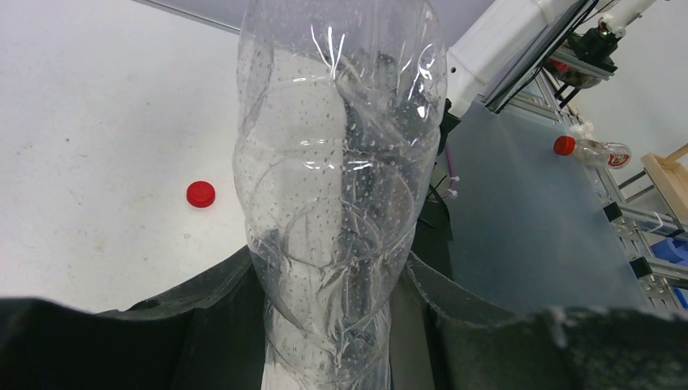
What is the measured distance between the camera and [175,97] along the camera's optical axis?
1.626 ft

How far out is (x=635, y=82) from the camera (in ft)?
6.712

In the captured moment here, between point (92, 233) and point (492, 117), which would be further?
point (492, 117)

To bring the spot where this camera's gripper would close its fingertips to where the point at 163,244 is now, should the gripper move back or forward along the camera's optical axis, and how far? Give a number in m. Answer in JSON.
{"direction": "forward", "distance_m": 0.226}

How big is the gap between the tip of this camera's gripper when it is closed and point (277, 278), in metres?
0.064

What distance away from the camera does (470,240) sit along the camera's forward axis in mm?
527

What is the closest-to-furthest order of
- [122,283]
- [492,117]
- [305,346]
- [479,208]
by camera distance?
[305,346], [122,283], [479,208], [492,117]

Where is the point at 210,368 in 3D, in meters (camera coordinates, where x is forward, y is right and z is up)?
(0.070, -0.026, -0.034)

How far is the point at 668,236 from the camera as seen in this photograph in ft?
2.321

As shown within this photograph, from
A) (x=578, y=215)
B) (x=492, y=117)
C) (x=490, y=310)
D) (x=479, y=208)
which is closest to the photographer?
(x=490, y=310)

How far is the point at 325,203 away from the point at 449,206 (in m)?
0.507

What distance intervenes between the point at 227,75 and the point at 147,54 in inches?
4.64

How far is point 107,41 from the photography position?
0.511 meters

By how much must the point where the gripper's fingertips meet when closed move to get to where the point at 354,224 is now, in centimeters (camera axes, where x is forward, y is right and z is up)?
(-6.8, 0.8, 1.1)

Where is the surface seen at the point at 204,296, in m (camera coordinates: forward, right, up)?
(0.079, -0.031, -0.022)

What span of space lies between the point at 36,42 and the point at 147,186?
27.6 centimetres

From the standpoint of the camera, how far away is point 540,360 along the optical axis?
0.036 meters

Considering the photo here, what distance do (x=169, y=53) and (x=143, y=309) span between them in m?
0.579

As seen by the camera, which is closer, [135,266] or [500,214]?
[135,266]

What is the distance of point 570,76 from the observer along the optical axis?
130.7cm

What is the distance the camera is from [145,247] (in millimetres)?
368

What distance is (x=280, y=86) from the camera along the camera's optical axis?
7.8 centimetres

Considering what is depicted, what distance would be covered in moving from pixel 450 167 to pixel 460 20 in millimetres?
291

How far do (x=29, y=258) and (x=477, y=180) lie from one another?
2.003 ft

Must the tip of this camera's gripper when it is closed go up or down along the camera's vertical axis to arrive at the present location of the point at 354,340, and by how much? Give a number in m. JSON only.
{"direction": "down", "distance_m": 0.020}

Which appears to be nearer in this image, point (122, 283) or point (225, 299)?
point (225, 299)

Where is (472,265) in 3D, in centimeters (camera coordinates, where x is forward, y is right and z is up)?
(50.3, 18.7, -9.4)
